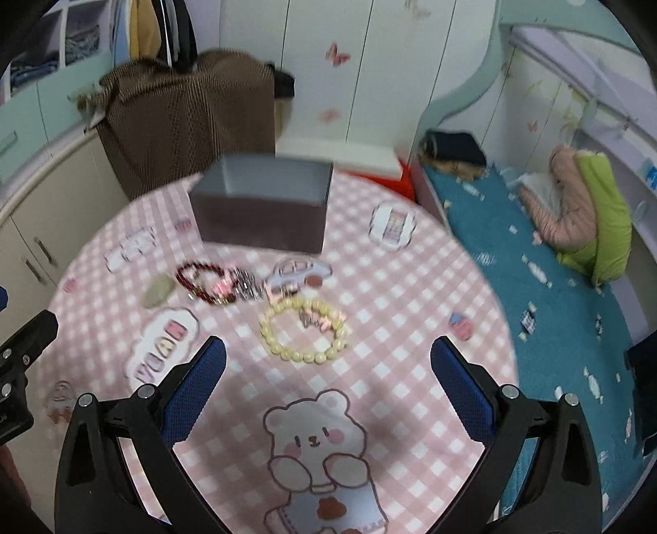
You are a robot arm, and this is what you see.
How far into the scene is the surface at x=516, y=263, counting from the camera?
Around 0.734 metres.

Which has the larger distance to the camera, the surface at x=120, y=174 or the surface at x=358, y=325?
It's the surface at x=120, y=174.

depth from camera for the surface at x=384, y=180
Roughly 1.120 metres.

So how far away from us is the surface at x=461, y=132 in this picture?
1.060 metres from the camera.

